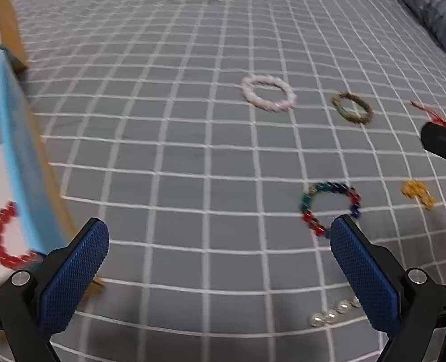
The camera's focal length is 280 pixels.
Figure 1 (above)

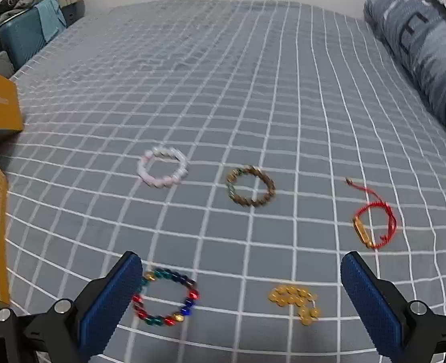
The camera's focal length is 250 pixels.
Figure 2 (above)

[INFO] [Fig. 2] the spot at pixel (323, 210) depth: 276 millimeters
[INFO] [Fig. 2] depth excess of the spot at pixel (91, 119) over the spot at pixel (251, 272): 187 millimeters
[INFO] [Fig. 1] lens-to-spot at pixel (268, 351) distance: 184 millimeters
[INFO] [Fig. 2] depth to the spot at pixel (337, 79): 526 millimeters
